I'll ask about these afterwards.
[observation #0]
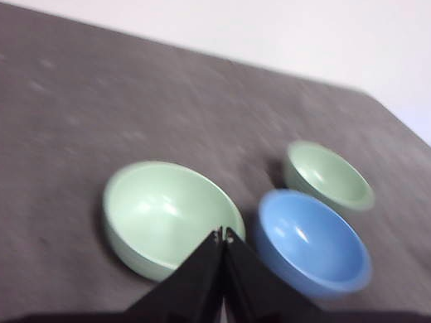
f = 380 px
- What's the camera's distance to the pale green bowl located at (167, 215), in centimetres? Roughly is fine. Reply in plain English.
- In this image, the depth of the pale green bowl located at (167, 215) is roughly 42 cm.
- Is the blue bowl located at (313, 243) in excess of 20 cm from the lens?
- yes
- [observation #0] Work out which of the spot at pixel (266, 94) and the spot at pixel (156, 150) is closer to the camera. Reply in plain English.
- Between the spot at pixel (266, 94) and the spot at pixel (156, 150), the one that comes first in depth is the spot at pixel (156, 150).
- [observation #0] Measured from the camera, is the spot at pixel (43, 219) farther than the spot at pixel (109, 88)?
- no
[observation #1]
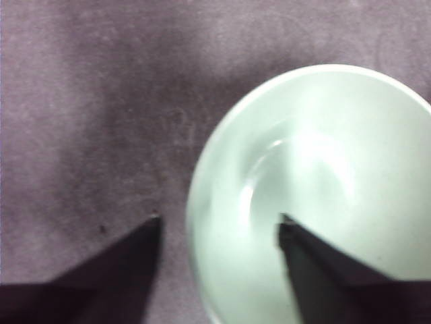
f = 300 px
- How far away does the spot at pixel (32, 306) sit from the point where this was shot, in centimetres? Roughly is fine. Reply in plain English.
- From where the picture was taken, the spot at pixel (32, 306) is about 5 cm away.
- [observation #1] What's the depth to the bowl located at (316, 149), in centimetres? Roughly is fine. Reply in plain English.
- The bowl located at (316, 149) has a depth from the camera of 19 cm.
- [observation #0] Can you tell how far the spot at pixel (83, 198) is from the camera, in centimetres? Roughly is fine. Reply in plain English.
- The spot at pixel (83, 198) lies at roughly 40 cm from the camera.
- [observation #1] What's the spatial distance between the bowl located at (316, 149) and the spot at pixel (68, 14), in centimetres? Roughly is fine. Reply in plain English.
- The bowl located at (316, 149) and the spot at pixel (68, 14) are 17 cm apart.
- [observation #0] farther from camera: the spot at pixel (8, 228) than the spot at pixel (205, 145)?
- no
